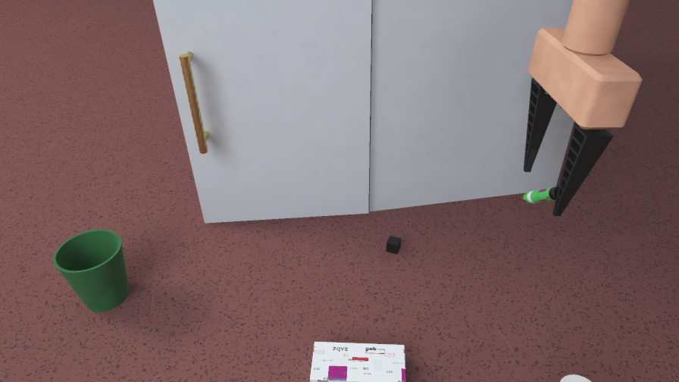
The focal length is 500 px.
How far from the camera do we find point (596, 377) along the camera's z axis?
538 mm

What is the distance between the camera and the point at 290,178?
28.45 inches

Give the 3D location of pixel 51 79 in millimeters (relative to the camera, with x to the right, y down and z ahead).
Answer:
(-708, -274, 1232)

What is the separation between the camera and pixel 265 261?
2.273 ft

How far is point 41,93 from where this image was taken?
3.819 feet

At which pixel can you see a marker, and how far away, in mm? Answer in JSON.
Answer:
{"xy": [540, 195], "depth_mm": 585}

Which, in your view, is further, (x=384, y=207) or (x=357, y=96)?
(x=384, y=207)

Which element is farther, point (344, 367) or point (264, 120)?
point (264, 120)

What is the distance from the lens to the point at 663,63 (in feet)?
4.027

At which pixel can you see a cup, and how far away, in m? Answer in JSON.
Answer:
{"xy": [99, 280], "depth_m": 0.589}

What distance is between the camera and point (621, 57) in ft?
4.137

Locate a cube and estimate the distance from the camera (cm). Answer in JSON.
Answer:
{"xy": [393, 245], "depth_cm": 69.2}

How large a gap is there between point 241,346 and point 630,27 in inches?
56.74

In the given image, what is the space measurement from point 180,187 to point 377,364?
479 mm

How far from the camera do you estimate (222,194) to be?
731 mm

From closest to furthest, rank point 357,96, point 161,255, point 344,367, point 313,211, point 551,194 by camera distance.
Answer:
point 344,367, point 551,194, point 357,96, point 161,255, point 313,211

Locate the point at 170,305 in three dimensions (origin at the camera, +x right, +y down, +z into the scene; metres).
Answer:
(-0.213, 0.144, 0.633)

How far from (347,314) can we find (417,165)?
0.824 ft

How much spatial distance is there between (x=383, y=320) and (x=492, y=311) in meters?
0.134

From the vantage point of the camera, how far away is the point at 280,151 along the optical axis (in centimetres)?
69.6
